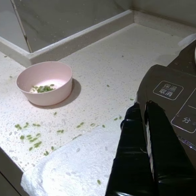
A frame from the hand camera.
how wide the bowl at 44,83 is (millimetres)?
118 millimetres
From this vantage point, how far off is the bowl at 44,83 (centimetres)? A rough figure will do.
51 centimetres
